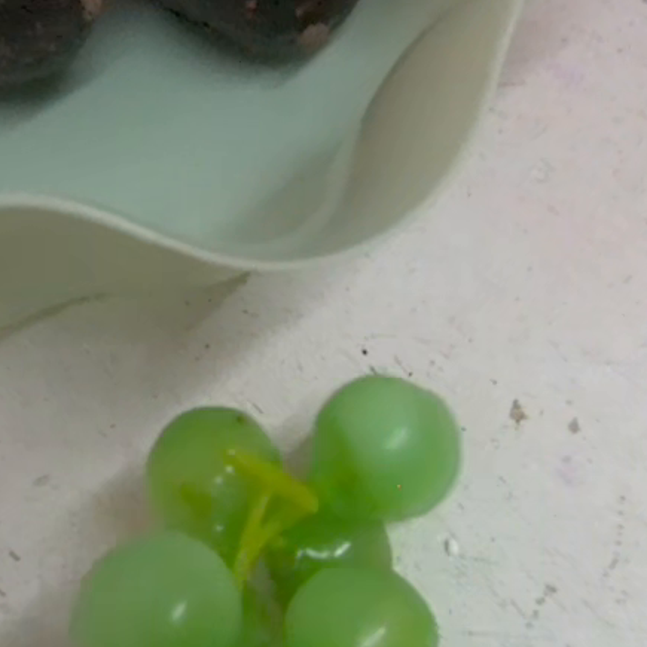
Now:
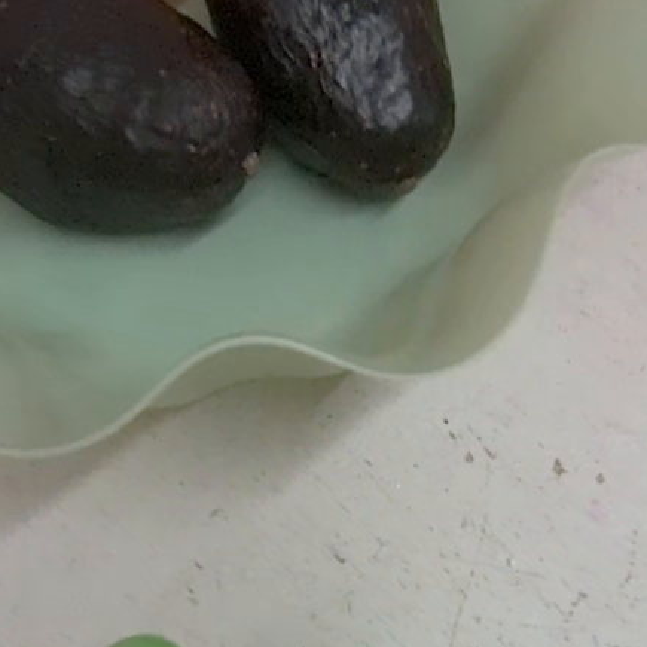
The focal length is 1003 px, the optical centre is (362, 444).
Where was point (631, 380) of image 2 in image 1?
[613, 293]
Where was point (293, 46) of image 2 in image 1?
out of view
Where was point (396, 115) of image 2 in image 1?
out of view
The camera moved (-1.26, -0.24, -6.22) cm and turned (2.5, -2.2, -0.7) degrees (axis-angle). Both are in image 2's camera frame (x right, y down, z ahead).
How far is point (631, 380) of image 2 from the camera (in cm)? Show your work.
Same point in image 1: (613, 293)
Lens distortion: small, but non-square pixels can throw off triangulation
Estimated depth: about 24.1 cm
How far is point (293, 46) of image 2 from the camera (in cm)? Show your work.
Same point in image 1: out of view, so can't triangulate
Estimated depth: about 24.1 cm
